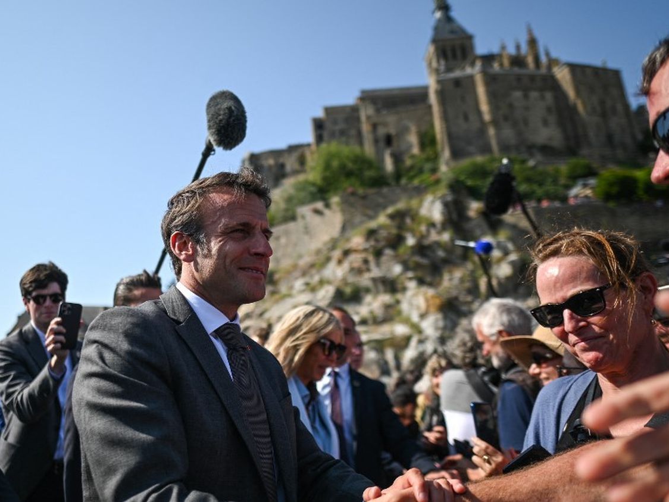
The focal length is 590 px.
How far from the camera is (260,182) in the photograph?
3.09 m

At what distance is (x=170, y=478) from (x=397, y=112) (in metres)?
75.4

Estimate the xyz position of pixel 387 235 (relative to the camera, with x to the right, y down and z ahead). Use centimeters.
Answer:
(386, -115, 4435)

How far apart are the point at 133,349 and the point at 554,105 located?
76117mm

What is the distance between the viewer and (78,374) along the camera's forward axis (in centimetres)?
228

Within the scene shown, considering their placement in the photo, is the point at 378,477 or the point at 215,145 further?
the point at 378,477

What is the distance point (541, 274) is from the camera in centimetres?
311

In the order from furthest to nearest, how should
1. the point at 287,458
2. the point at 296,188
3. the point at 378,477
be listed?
1. the point at 296,188
2. the point at 378,477
3. the point at 287,458

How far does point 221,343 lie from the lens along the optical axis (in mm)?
2685

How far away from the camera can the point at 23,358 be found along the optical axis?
460cm

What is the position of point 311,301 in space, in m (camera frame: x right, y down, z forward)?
(-1.61, 3.46, 41.05)

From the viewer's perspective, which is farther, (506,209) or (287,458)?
(506,209)

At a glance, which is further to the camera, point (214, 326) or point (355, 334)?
point (355, 334)

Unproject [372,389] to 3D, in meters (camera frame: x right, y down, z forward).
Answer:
(0.34, 1.24, 5.34)

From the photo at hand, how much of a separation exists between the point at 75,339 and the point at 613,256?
130 inches

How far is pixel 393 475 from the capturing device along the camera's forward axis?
513 centimetres

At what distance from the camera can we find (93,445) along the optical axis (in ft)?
6.80

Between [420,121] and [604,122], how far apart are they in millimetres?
21121

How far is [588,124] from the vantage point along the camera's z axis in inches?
2802

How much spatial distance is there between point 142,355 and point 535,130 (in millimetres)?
73363

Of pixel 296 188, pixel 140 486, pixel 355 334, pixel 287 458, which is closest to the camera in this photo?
pixel 140 486

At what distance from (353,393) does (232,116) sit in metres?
2.62

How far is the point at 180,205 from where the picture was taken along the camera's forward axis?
294cm
